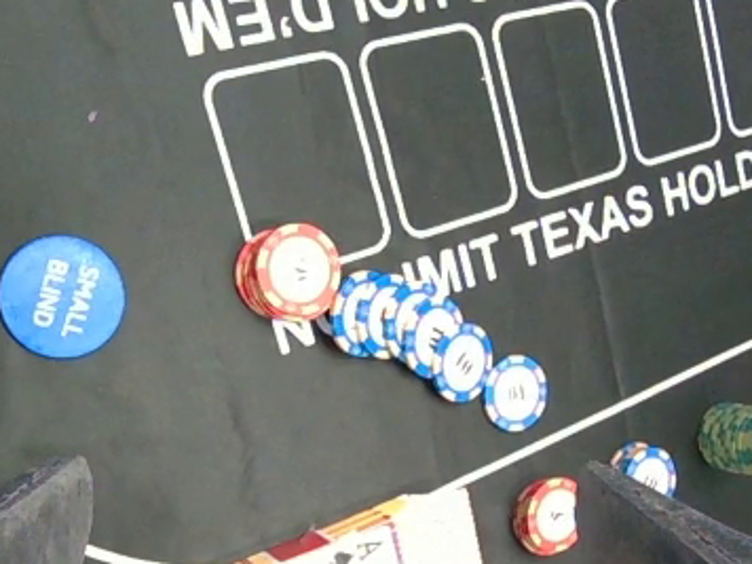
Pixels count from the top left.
The span of the blue disc at (58, 294) from edge to edge is 49 mm.
Seen from the camera, the blue disc at (58, 294) lies at a depth of 330 mm.
